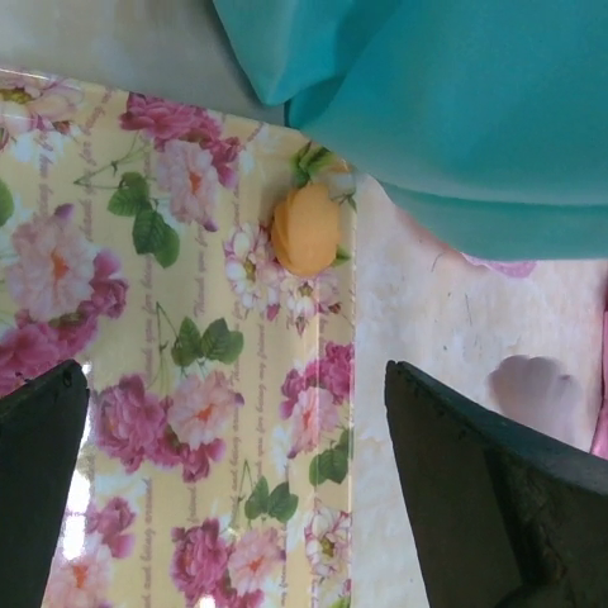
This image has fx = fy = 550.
Swinging the camera left or right would put the teal cloth at pixel (547, 120) closer to the centre of view. Which is it?
right

If this photo were placed immediately to the right of another photo, would the teal cloth at pixel (547, 120) be closer to the join than to this photo's outer edge?
no

